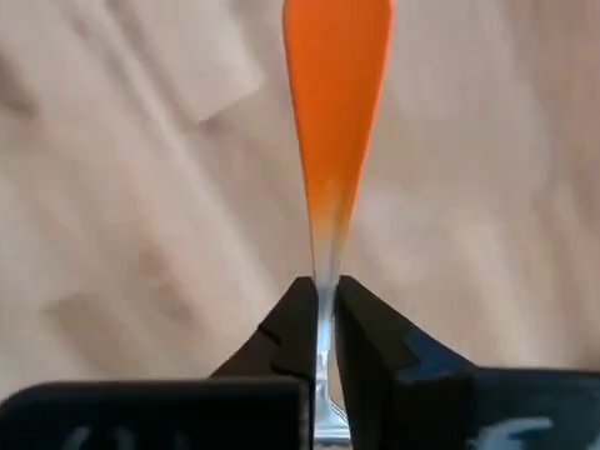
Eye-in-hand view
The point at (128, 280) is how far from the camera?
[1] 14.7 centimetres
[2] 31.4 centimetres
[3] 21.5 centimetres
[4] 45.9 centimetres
3
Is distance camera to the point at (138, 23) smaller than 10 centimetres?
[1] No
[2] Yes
1
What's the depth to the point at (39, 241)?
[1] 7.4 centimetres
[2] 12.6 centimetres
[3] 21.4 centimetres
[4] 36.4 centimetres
3
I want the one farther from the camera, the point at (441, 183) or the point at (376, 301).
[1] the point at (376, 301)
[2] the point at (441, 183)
2
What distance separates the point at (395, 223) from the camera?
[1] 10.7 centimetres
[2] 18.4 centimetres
2
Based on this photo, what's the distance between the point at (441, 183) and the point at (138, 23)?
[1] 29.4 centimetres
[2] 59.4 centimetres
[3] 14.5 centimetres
3
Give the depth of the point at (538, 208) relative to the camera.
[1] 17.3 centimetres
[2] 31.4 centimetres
1
